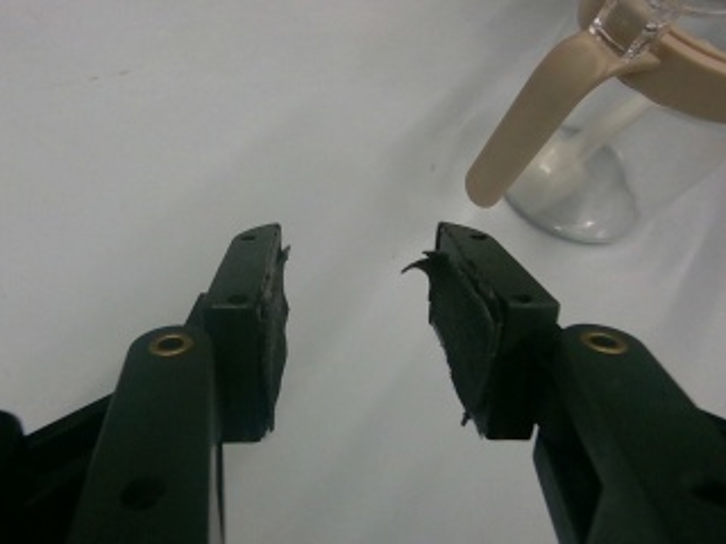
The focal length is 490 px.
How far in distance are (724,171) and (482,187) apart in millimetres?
177

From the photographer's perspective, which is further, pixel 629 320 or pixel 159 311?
pixel 629 320

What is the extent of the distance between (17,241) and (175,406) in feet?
0.53

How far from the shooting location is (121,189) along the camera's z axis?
0.643 ft

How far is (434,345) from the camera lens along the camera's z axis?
7.57 inches

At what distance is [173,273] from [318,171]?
0.08 meters

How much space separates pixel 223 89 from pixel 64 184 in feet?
0.28

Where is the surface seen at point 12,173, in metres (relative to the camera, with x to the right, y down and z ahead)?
(-0.143, -0.040, 0.189)

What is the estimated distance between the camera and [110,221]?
18.8 centimetres

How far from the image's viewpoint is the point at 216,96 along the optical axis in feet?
0.76

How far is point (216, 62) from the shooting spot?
24.2 centimetres

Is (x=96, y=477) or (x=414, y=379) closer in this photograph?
(x=96, y=477)

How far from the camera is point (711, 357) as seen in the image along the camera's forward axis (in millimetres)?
217

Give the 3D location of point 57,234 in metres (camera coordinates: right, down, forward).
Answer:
(-0.118, -0.014, 0.181)

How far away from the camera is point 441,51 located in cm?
28.0

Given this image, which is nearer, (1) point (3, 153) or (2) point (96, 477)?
(2) point (96, 477)

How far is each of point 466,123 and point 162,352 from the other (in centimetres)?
22.0

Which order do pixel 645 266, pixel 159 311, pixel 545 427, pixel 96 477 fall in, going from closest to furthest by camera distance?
pixel 96 477 → pixel 545 427 → pixel 159 311 → pixel 645 266

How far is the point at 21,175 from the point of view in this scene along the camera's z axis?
189 millimetres

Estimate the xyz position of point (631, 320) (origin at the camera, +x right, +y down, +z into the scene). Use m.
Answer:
(0.114, 0.021, 0.218)

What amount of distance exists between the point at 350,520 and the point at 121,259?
124mm

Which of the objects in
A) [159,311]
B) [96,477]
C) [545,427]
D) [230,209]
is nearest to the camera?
[96,477]

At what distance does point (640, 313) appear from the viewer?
22.0cm
